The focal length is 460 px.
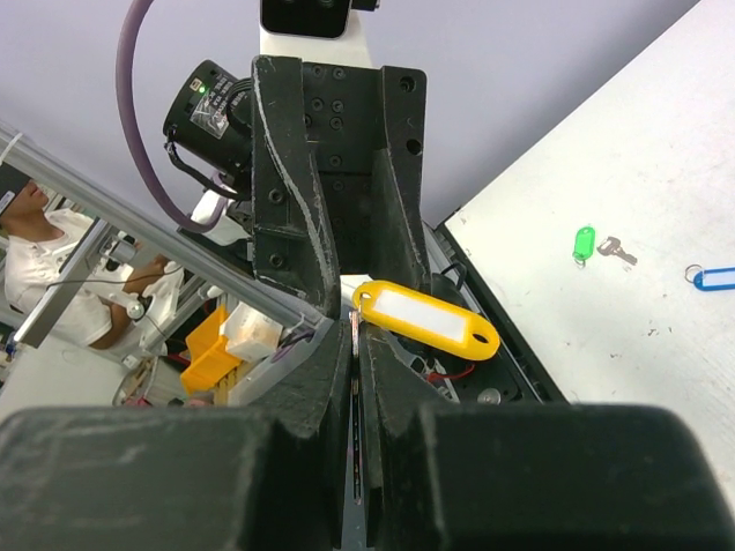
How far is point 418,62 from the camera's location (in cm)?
65.0

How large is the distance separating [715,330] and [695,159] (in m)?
0.216

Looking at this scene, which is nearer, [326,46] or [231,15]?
[326,46]

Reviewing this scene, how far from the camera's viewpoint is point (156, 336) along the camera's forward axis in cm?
135.5

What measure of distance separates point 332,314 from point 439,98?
0.615 meters

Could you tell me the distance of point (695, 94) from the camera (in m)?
0.562

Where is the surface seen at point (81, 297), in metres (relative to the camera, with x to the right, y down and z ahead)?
(-0.803, 0.062, 1.259)

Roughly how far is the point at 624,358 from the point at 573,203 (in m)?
0.231

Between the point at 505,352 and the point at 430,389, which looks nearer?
the point at 430,389

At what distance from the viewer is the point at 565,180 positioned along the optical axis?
2.083ft

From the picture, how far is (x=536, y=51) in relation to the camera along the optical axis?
67.5 cm

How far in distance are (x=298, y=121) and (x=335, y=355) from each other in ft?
0.390

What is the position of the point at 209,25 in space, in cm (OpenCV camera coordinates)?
(-20.0, -31.6, 56.8)

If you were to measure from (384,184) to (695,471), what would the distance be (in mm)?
175

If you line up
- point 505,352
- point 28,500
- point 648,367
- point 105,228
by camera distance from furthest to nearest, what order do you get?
1. point 105,228
2. point 505,352
3. point 648,367
4. point 28,500

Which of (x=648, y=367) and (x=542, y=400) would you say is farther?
(x=542, y=400)

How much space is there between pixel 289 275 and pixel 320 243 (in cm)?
4.7

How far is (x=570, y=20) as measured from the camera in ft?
2.157

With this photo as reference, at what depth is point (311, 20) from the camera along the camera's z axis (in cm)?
21.3

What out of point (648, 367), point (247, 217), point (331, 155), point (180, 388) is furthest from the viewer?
point (180, 388)

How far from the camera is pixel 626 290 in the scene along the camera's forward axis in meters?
0.492

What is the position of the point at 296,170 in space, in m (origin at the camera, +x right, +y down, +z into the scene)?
(-0.028, -0.042, 0.180)

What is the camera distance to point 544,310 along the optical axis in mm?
550
